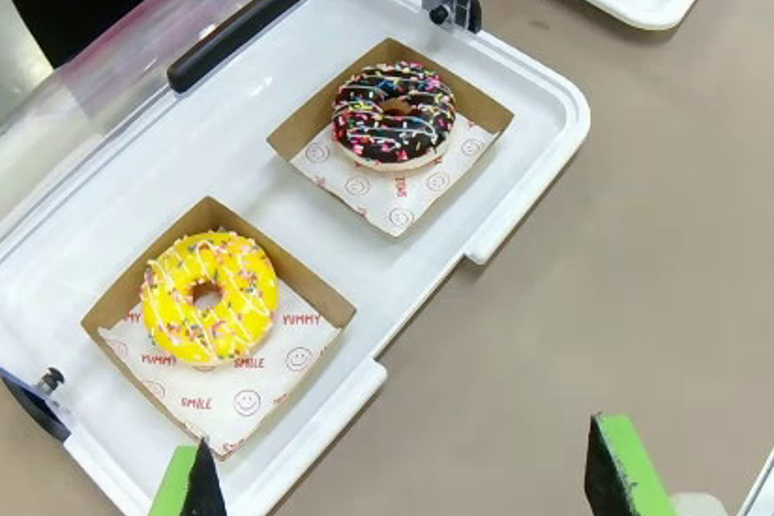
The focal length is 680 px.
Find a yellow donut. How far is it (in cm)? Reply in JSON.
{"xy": [227, 263], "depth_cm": 44.3}
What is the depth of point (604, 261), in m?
0.485
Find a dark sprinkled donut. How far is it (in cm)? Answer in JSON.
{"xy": [394, 109], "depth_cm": 49.7}
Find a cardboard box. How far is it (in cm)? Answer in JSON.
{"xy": [306, 128], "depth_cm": 51.6}
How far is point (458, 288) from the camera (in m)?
0.477
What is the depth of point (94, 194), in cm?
51.0
